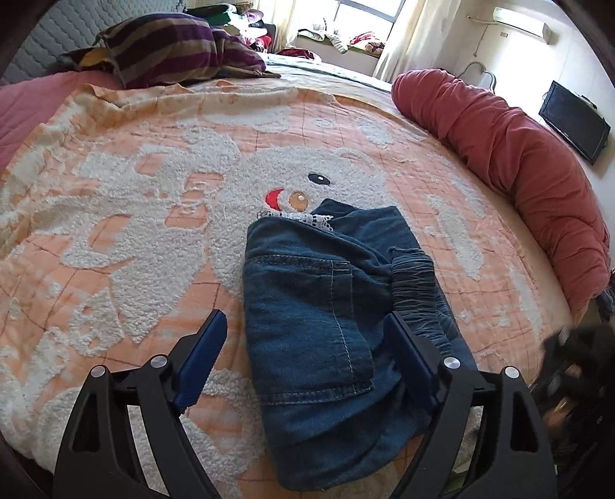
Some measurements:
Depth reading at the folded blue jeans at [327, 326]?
13.5 centimeters
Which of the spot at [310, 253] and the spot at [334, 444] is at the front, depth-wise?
The spot at [334, 444]
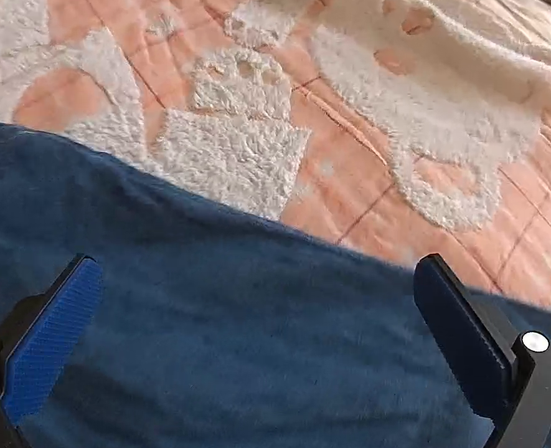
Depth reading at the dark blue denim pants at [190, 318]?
14.4 centimeters
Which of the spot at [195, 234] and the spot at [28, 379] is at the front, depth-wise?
The spot at [28, 379]
